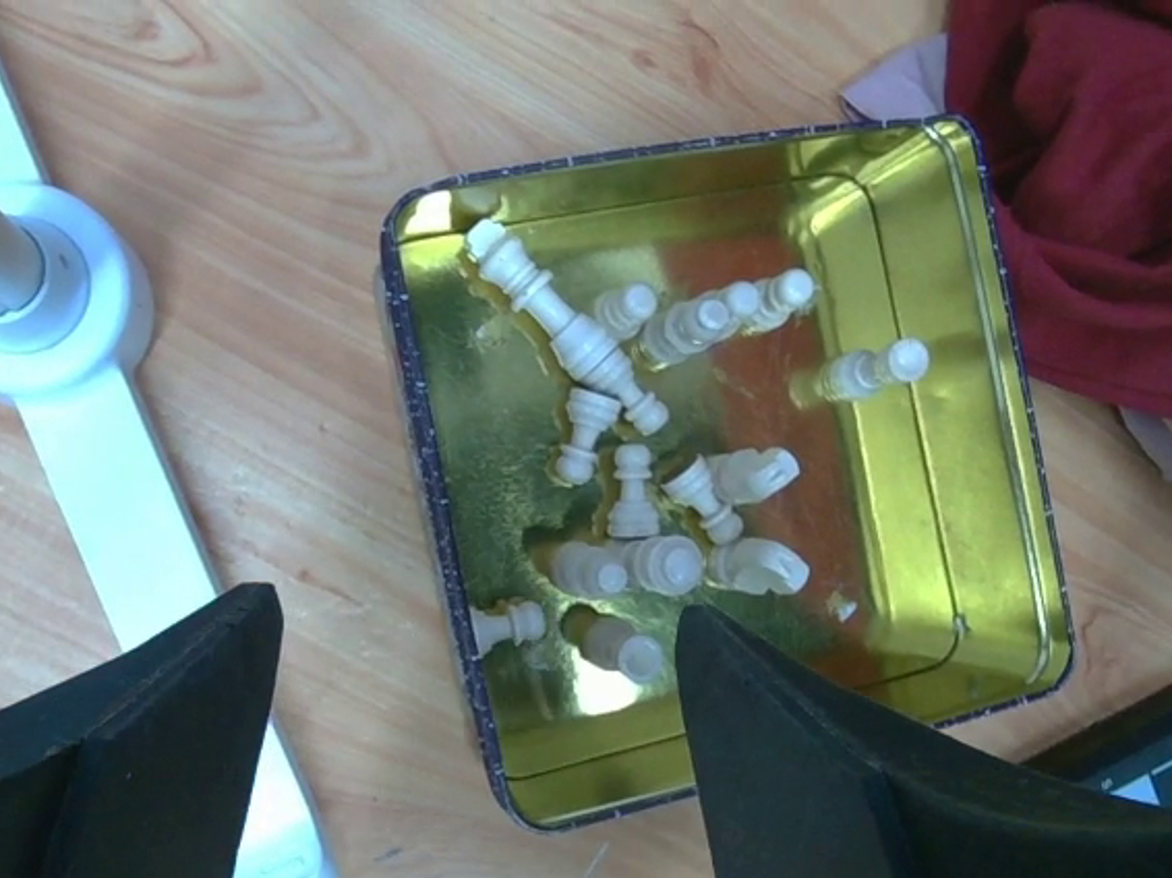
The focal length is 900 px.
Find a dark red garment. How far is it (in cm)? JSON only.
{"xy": [1150, 104], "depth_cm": 23.5}
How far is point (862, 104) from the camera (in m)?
0.296
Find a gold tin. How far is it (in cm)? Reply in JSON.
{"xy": [924, 620], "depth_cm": 29.7}
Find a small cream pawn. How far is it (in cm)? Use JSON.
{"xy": [686, 487], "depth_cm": 27.1}
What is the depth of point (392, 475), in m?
0.276
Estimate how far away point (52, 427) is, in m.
0.240
